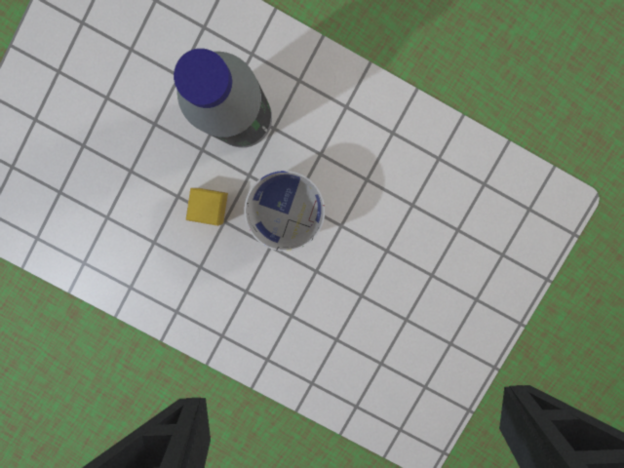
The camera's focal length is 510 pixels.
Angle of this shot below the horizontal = 85 degrees
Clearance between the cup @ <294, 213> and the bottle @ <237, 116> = 1.2 inches
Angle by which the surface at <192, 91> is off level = 0 degrees
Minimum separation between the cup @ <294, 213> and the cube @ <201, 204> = 0.9 inches
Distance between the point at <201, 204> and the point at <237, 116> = 4.9 inches
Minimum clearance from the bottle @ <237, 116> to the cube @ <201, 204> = 1.6 inches
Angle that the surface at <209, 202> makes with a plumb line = 90 degrees
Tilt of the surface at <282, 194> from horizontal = 0 degrees
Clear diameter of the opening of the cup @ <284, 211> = 2.3 inches
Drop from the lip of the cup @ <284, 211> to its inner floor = 2.2 inches
